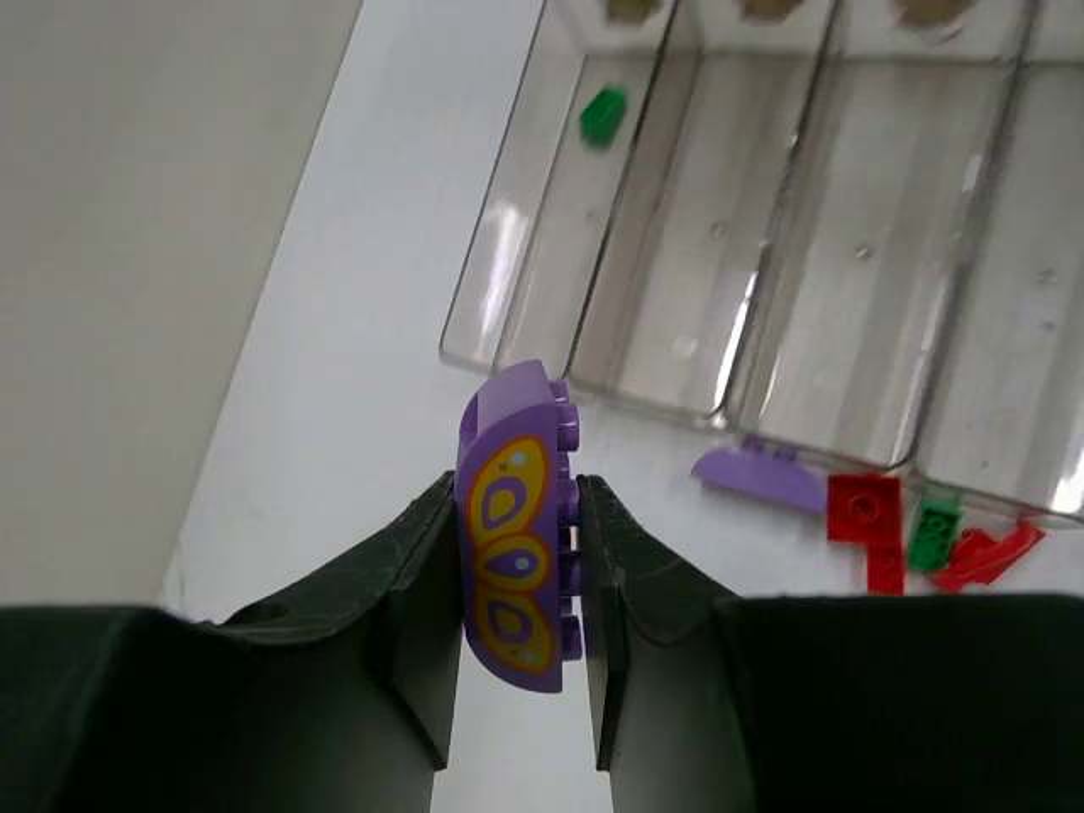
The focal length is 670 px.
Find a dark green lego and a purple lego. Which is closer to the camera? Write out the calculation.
Dark green lego: at (600, 119), depth ≈ 40.3 cm
Purple lego: at (517, 495), depth ≈ 12.2 cm
Comparison: 12.2 < 40.3
Closer: purple lego
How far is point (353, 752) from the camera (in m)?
0.064
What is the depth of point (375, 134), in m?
0.482
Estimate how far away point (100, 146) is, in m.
0.371
